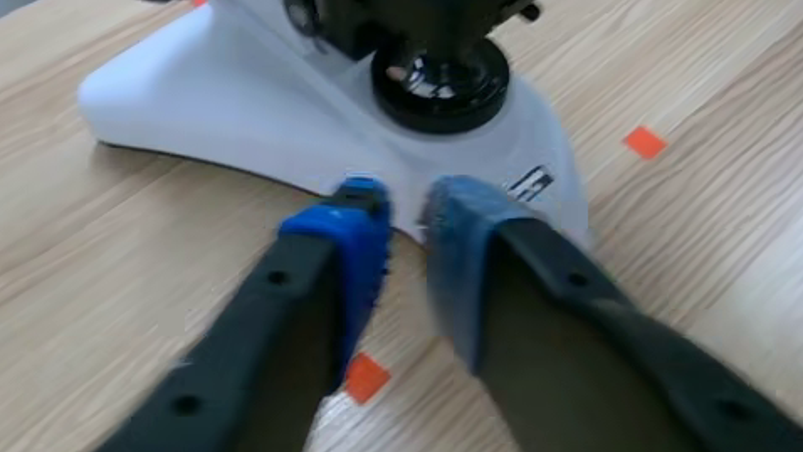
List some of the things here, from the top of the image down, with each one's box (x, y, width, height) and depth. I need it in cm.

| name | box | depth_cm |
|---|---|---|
| orange square sticker | [625, 126, 42, 34] | 38.1 |
| orange square sticker | [344, 353, 46, 52] | 30.9 |

